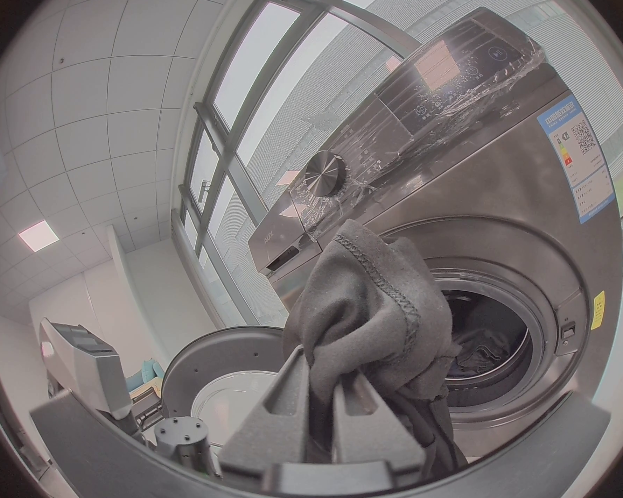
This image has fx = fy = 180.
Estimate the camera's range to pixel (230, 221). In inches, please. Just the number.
77.6
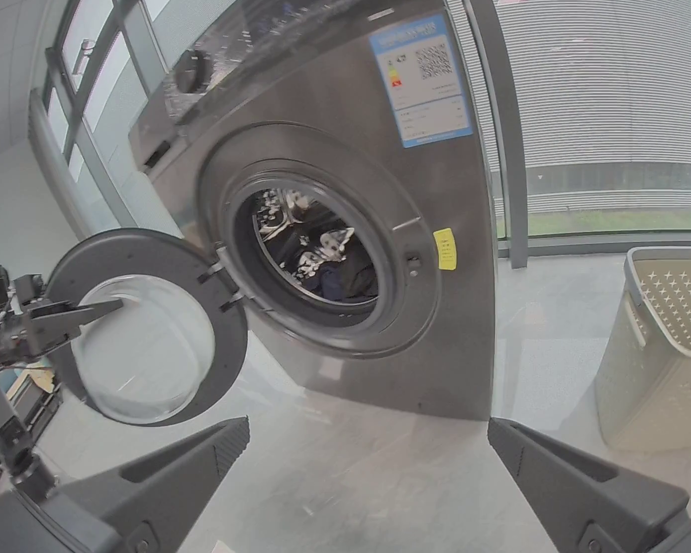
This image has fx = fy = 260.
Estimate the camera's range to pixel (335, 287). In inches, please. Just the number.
23.7
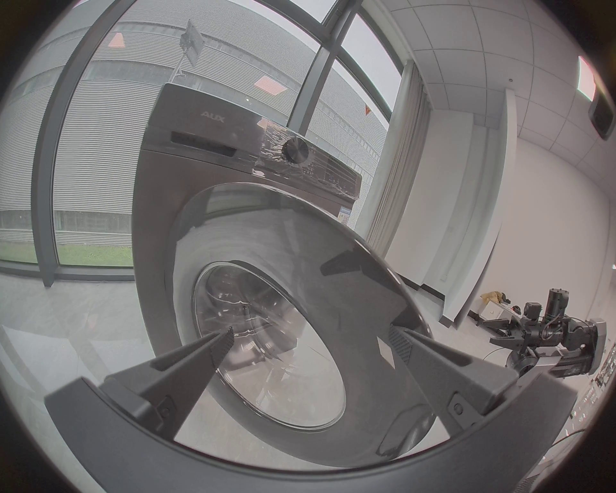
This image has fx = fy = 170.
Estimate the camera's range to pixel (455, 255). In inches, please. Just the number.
76.7
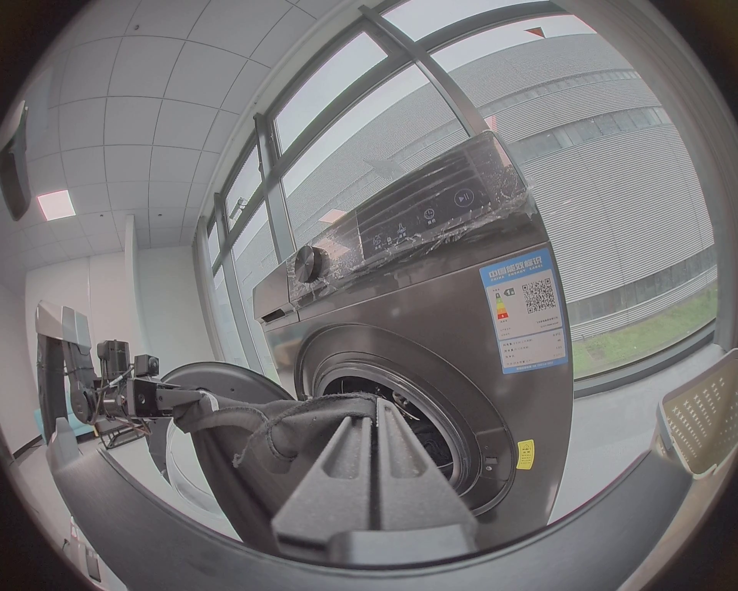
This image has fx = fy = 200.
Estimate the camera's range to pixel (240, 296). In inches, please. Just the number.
93.3
